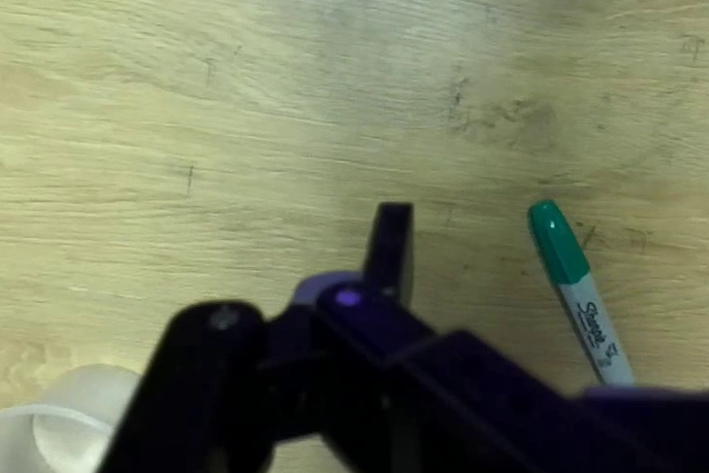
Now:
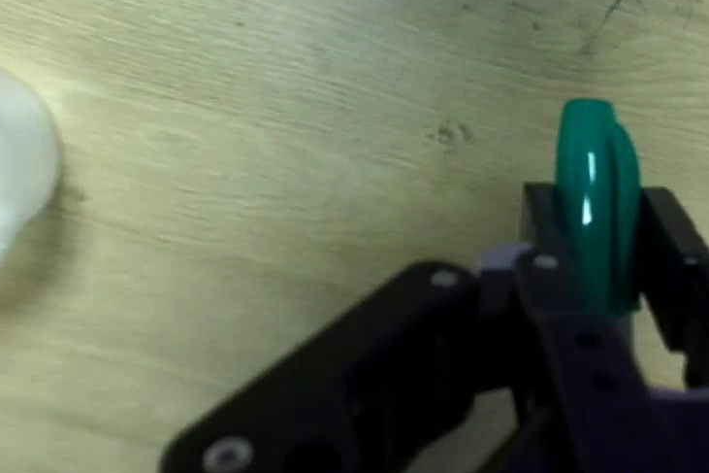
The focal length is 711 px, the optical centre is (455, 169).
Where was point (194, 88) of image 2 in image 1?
hidden
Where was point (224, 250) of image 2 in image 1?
out of view
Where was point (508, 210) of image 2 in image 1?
hidden
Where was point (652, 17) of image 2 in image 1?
[614, 250]
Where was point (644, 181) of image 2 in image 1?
[628, 370]
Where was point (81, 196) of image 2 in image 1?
hidden
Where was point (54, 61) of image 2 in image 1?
hidden
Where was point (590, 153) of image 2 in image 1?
moved
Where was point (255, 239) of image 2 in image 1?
[329, 463]
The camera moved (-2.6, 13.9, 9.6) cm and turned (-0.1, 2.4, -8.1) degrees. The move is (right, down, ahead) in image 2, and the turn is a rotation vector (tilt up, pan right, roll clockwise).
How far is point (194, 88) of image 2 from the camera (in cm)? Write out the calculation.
In image 1: hidden, so can't triangulate
Estimated depth ≈ 34.4 cm
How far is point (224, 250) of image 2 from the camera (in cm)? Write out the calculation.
In image 1: out of view, so can't triangulate
Estimated depth ≈ 36.0 cm
